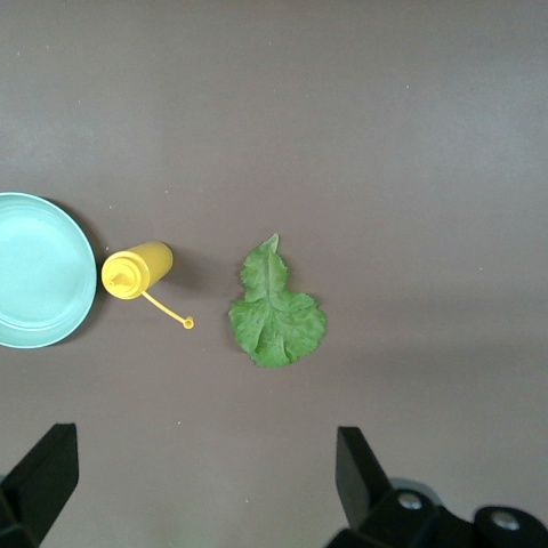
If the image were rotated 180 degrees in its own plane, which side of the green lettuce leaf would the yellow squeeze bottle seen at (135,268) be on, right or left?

right

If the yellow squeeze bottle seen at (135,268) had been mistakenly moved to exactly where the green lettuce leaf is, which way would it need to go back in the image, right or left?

left

